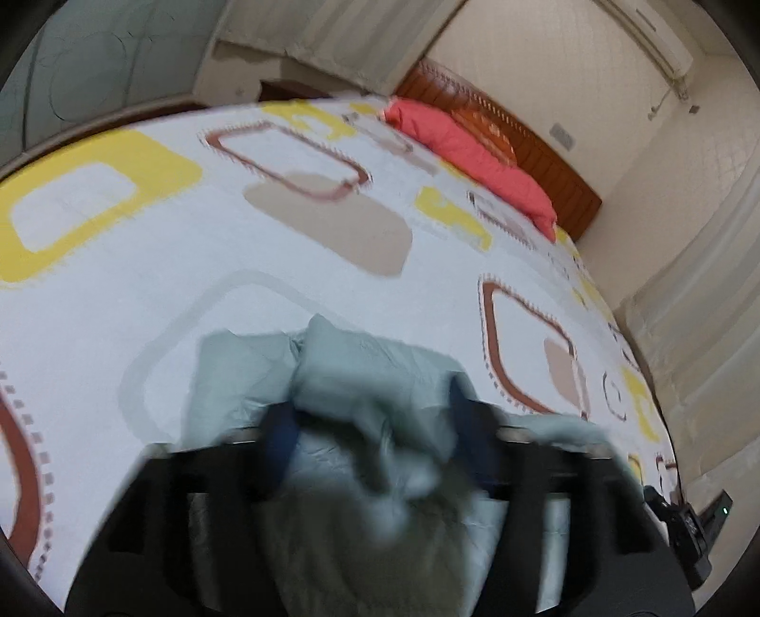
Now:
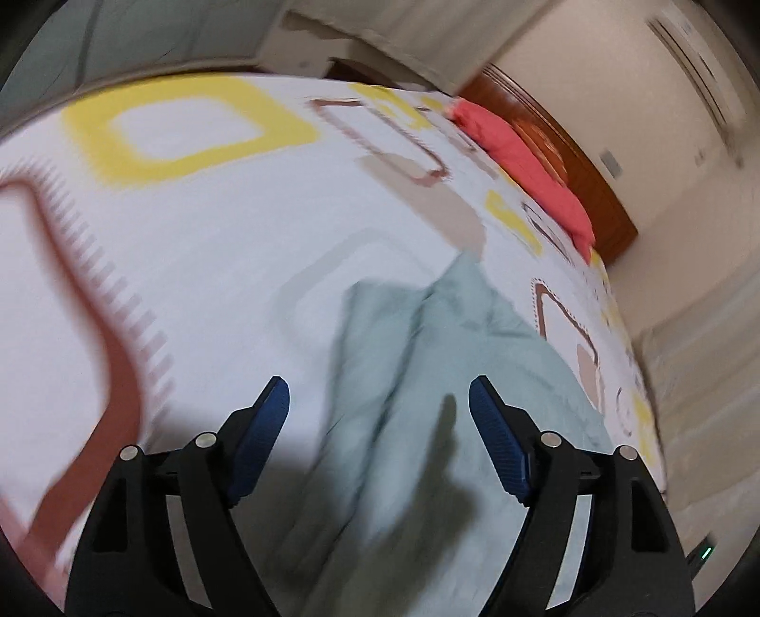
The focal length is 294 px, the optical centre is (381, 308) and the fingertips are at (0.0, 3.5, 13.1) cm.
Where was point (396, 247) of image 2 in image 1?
[275, 284]
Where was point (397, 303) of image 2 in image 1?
[256, 356]
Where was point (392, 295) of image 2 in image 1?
[250, 348]
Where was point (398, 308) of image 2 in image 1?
[256, 362]
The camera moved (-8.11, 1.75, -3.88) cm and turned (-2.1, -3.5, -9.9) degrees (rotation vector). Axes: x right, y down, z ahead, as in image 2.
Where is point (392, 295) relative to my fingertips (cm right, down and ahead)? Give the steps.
Match in image 1: (250, 348)
Lens distortion: too large to triangulate
Depth by eye: about 19.3 cm
Right of the camera = (x - centre x) * depth / focal length = (392 - 381) * 19.3 / 294 = 0.7 cm
Down from the camera = (y - centre y) * depth / focal length = (295 - 308) * 19.3 / 294 = -0.9 cm
From the fingertips = (right, down, depth) - fingertips = (0.7, -0.9, 19.3) - (0.0, 3.5, 13.1) = (0.7, -4.4, 6.2) cm
If I closed now, would that point be between the fingertips? no
